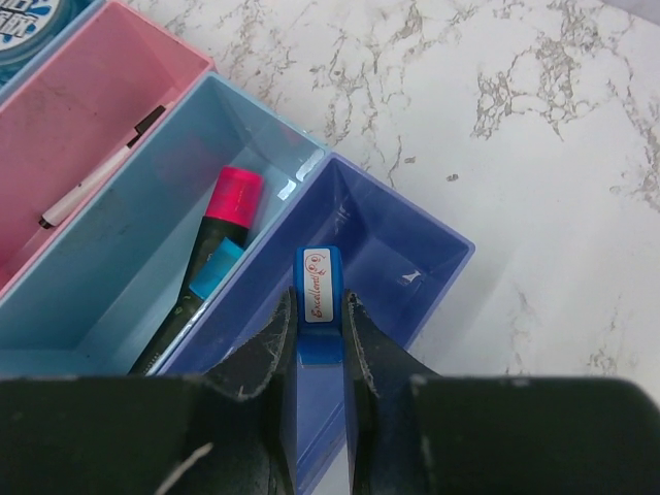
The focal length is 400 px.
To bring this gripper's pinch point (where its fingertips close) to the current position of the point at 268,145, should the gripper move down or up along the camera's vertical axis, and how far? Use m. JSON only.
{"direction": "up", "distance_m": 0.077}

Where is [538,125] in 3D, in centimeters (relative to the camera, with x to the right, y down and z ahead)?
(13.4, -7.8, 25.4)

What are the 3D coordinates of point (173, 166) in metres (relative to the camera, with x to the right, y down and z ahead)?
(-0.080, -0.042, 0.208)

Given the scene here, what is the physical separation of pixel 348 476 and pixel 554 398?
0.207m

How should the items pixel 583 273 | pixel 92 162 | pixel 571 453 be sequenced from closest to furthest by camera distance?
pixel 571 453 → pixel 583 273 → pixel 92 162

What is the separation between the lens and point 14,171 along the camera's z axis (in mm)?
217

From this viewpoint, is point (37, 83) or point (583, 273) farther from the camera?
point (583, 273)

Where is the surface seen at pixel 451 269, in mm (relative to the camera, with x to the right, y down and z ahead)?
(53, 9, 173)

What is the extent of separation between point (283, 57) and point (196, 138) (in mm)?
108

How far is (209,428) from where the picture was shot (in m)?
0.039

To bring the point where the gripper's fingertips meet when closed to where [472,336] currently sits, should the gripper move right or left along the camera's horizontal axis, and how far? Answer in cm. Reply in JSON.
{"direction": "right", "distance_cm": 8.2}

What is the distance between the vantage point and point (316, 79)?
27.2cm

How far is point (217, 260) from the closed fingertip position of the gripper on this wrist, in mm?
84

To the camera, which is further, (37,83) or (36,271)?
(37,83)

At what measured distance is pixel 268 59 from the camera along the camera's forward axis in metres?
0.278

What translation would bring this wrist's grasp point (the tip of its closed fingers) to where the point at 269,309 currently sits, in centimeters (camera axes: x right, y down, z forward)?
(-3.1, 1.4, 7.8)

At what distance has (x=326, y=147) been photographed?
0.580 ft

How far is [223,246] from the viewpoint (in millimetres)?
210

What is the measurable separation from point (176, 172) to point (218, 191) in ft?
0.087

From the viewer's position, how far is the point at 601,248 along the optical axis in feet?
0.762

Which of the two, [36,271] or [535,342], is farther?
[535,342]

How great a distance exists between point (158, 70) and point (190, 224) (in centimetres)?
10.0

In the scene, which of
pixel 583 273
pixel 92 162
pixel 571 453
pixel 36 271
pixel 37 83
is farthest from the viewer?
pixel 92 162

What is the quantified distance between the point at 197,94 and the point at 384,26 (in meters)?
0.158

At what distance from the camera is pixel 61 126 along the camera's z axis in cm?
22.3

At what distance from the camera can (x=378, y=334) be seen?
0.102m

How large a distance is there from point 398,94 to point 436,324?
0.150 metres
